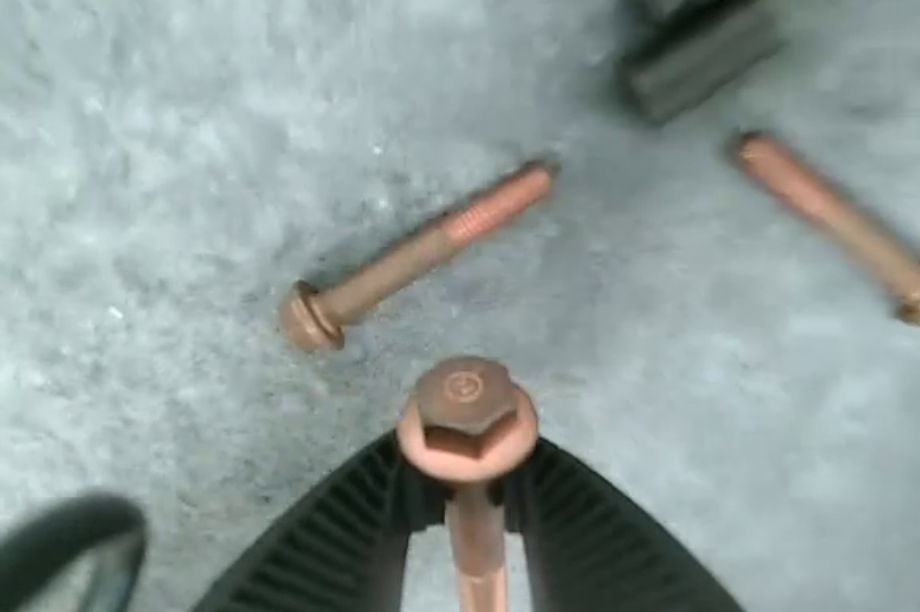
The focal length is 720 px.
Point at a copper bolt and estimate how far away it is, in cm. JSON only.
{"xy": [313, 317], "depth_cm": 17.6}
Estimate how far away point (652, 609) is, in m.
0.08
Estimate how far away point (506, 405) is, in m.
0.11
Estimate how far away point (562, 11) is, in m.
0.17
